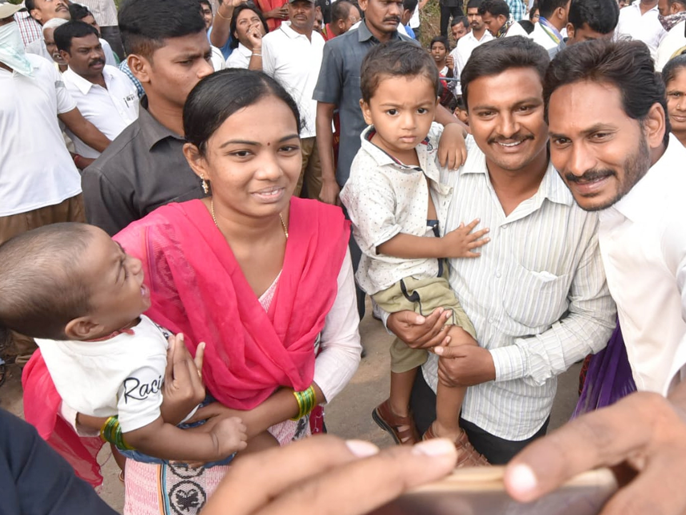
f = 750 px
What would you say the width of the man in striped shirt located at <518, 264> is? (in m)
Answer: roughly 0.45 m
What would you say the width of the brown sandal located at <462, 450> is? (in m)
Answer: roughly 0.07 m
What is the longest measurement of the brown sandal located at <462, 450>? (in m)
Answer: It comes to about 0.16 m.
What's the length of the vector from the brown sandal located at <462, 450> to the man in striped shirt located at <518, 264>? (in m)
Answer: Approximately 0.45 m.
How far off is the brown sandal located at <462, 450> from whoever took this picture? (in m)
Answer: Approximately 1.70 m.
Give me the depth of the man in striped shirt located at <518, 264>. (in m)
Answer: I'd say 1.56 m.
